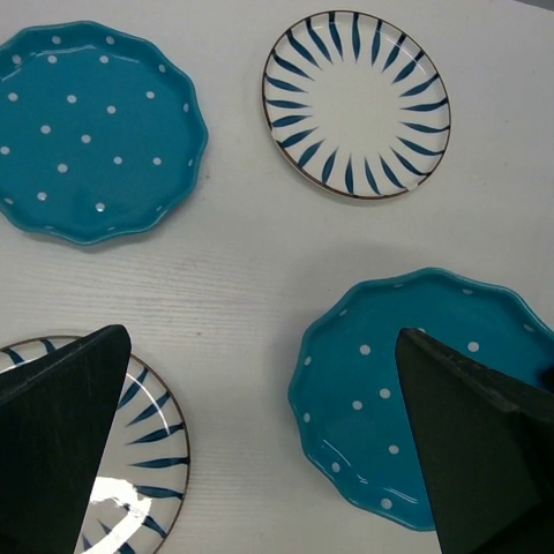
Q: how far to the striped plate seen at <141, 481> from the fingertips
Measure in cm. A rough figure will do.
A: Around 27 cm
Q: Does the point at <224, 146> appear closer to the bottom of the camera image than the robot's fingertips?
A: No
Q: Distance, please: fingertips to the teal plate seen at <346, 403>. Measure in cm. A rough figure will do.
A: Around 21 cm
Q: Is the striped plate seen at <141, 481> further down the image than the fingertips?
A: Yes
